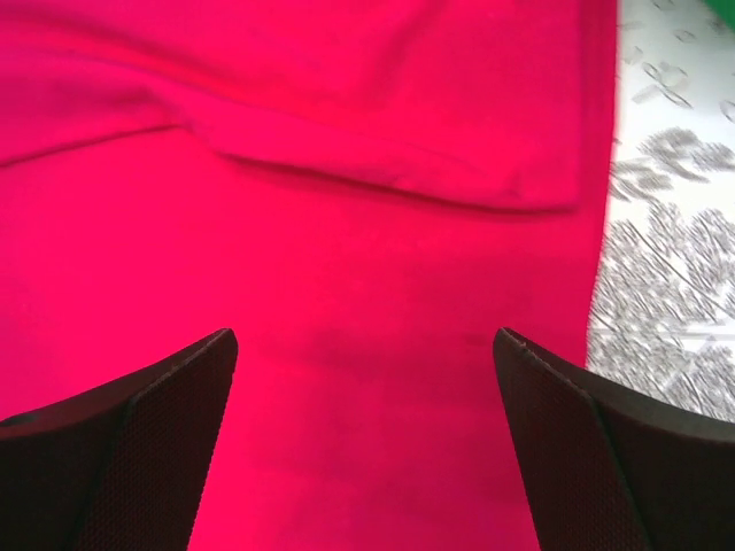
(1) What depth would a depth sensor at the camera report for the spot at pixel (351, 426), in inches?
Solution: 8.3
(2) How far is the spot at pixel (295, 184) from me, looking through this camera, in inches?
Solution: 8.2
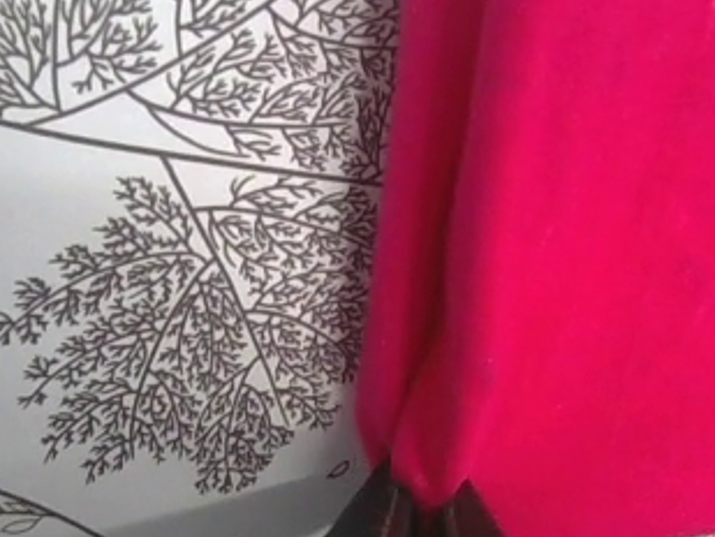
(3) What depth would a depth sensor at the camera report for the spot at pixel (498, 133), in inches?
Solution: 5.0
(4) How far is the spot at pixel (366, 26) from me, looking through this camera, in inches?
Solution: 4.7
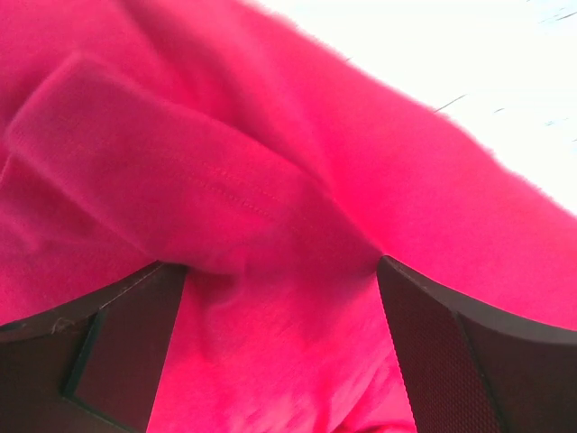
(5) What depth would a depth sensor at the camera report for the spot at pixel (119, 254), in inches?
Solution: 5.2
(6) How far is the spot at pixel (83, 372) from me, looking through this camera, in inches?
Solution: 3.0
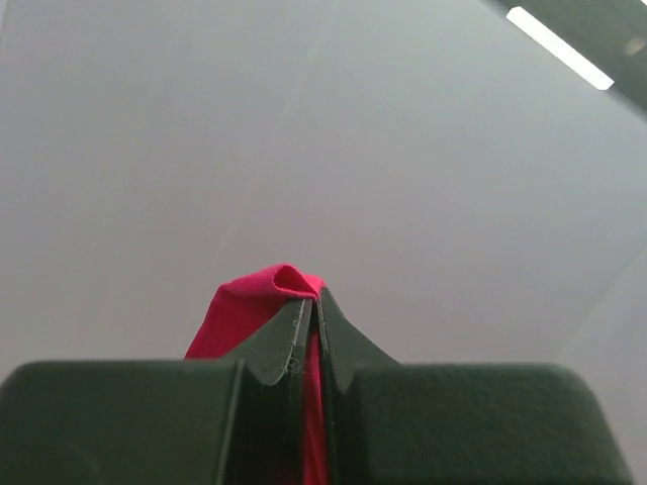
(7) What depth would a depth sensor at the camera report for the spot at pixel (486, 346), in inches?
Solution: 35.6
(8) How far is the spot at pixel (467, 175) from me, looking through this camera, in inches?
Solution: 29.2
